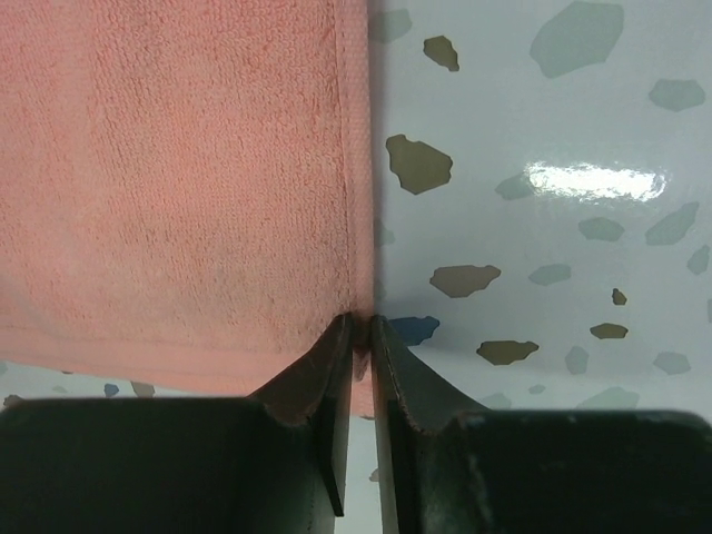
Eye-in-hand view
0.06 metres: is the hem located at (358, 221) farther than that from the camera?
yes
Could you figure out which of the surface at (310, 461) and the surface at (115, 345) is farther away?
In this photo, of the surface at (310, 461) and the surface at (115, 345), the more distant one is the surface at (115, 345).
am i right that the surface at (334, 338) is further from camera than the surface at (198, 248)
no
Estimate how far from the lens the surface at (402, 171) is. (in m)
The camera is separated from the surface at (402, 171) by 0.123 metres.
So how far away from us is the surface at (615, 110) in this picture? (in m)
Measured from the camera, the surface at (615, 110) is 0.104 metres away.
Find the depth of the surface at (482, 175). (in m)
Looking through the camera, the surface at (482, 175) is about 0.119 metres away.
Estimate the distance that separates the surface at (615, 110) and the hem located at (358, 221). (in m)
The distance of the surface at (615, 110) from the hem located at (358, 221) is about 0.072 metres.
